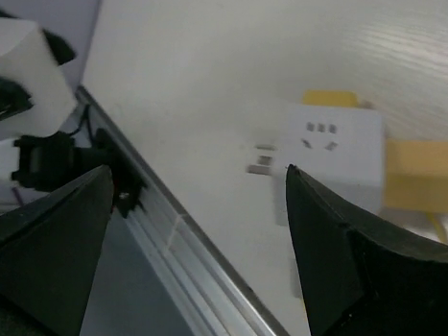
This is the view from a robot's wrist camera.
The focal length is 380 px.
Question: Does the hand's line of travel pass the white cube socket adapter seen at (8, 47) at a distance of 4 centimeters or less?
1. No
2. Yes
Answer: 1

